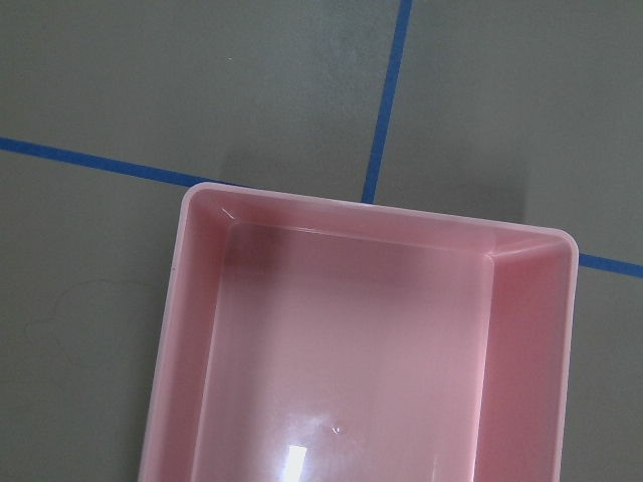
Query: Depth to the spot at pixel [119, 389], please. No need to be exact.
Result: About 37 cm.
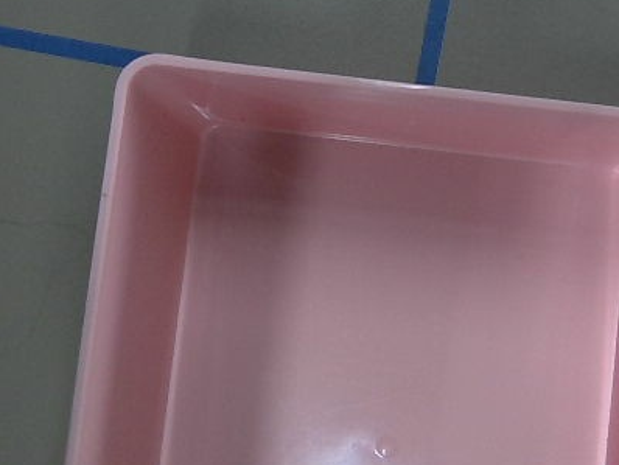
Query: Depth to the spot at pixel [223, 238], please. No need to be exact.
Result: About 37 cm.
